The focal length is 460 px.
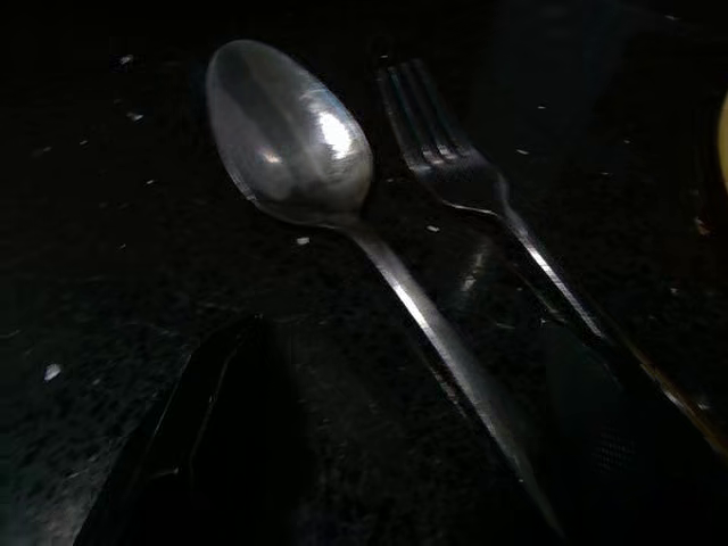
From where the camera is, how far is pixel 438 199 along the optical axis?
128mm

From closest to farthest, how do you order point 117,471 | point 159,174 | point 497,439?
point 117,471, point 497,439, point 159,174

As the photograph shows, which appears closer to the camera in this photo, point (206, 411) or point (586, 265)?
point (206, 411)

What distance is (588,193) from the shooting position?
134mm

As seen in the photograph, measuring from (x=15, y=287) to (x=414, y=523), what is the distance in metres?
0.108

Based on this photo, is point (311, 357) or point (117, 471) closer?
point (117, 471)

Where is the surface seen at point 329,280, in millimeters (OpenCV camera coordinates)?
(-9, 4, 114)

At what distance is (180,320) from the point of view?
0.352 feet

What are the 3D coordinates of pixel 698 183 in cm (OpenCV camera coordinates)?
(9.8, -2.4, 13.4)

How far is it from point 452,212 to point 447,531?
0.253ft

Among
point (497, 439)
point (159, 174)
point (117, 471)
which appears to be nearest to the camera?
point (117, 471)

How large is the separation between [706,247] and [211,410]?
0.420 ft

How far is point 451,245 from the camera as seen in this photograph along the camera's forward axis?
12.0cm

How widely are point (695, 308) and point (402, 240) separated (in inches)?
2.89

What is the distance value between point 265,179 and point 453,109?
63 mm

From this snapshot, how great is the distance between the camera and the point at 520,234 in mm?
122

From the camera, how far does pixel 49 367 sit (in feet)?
0.335

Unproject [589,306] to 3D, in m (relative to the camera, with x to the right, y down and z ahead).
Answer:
(0.055, 0.010, 0.112)

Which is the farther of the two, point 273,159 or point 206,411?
point 273,159

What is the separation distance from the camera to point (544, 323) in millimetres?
107

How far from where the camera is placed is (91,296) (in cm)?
11.2

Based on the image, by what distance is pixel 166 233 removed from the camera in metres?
0.121

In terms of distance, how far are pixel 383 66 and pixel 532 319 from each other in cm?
9.7
